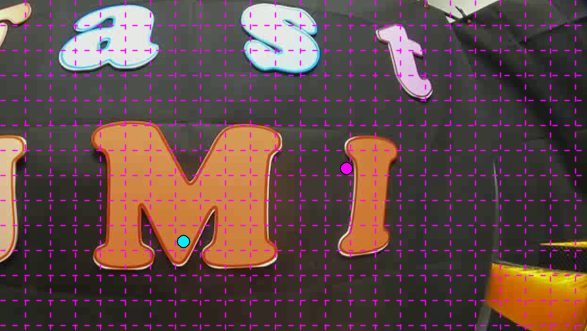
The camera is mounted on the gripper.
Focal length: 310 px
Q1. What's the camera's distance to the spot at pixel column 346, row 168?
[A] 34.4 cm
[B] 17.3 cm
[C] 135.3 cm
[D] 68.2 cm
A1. [D] 68.2 cm

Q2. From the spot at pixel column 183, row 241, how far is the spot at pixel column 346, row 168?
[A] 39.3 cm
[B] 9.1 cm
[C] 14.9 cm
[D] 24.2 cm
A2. [A] 39.3 cm

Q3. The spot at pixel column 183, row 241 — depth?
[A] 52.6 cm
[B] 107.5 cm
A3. [A] 52.6 cm

